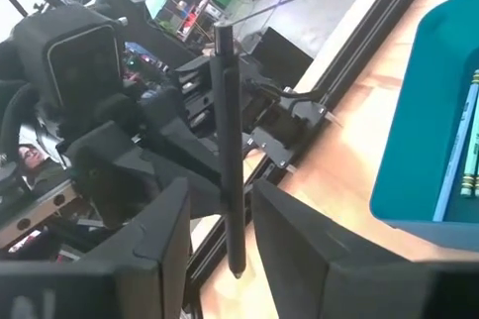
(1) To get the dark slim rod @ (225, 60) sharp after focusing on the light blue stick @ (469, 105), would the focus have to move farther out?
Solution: No
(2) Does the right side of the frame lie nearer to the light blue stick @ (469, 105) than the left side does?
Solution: Yes
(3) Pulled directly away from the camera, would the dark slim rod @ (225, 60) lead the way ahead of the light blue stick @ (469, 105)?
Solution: No
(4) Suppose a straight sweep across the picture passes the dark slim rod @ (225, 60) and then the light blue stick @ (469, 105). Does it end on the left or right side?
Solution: Right
